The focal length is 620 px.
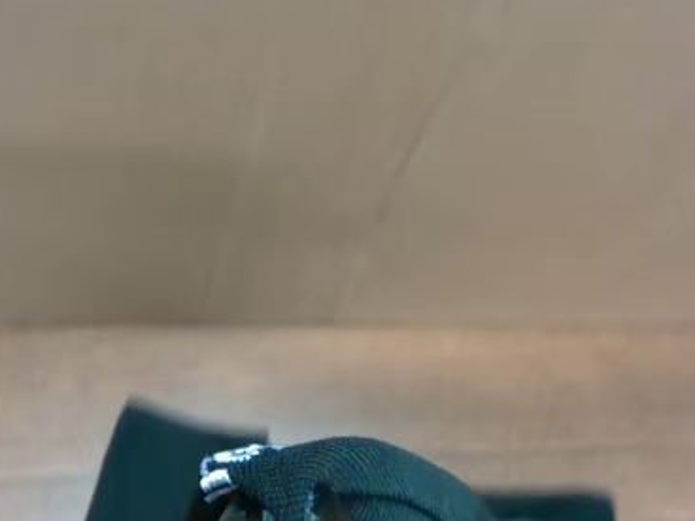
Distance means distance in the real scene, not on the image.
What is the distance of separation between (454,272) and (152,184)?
347 millimetres

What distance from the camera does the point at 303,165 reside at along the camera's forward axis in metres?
0.502

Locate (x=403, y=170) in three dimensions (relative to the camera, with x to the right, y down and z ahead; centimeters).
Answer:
(4.6, -7.5, 53.3)

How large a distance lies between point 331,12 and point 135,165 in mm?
184

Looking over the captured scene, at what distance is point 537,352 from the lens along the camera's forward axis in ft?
2.601

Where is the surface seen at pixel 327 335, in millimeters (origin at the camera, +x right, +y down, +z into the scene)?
(-25, 87, 711)

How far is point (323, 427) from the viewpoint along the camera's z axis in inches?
24.90

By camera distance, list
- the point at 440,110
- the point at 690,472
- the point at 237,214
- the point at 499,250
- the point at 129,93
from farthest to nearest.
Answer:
the point at 690,472 → the point at 499,250 → the point at 237,214 → the point at 440,110 → the point at 129,93

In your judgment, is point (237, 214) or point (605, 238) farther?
point (605, 238)

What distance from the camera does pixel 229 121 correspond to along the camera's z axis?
1.469 ft

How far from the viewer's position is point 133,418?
571 mm

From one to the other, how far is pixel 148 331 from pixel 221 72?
1.093 feet

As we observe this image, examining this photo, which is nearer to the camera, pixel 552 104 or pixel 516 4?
pixel 516 4

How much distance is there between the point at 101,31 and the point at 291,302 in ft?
1.186

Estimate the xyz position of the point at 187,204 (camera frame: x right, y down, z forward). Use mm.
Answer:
(-135, -47, 509)

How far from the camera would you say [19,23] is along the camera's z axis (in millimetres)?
351

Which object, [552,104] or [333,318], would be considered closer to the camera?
[552,104]

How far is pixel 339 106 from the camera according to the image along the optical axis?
18.11 inches

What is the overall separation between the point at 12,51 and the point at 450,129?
0.320 metres

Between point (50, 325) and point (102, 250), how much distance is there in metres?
0.141

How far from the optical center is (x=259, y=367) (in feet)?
2.147

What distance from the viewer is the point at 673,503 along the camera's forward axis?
70.4cm

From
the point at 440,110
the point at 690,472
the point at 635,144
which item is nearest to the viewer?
the point at 440,110
